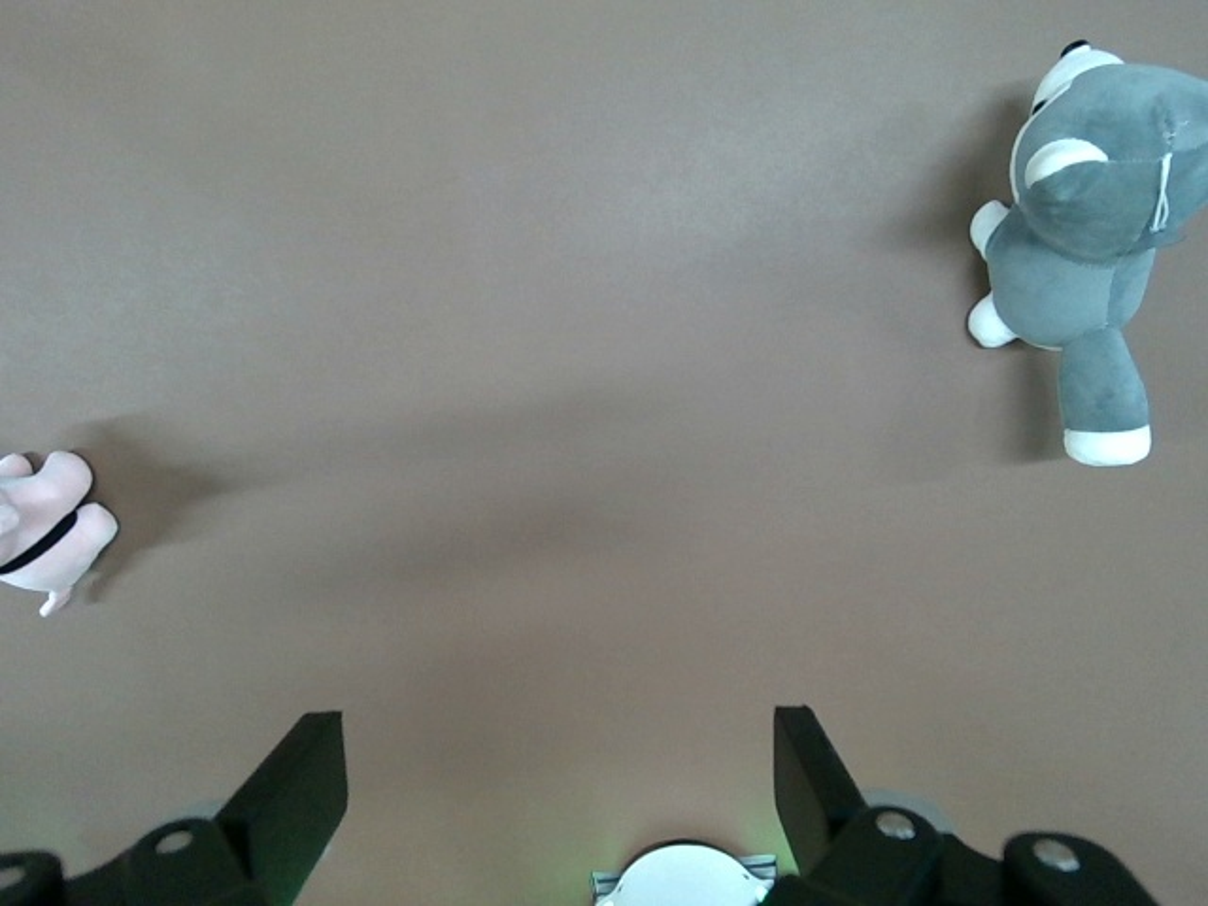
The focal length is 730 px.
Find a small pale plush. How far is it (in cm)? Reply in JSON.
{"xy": [51, 536], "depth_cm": 61.0}
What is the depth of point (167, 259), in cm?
60.3
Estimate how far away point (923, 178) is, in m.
0.563
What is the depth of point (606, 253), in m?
0.587
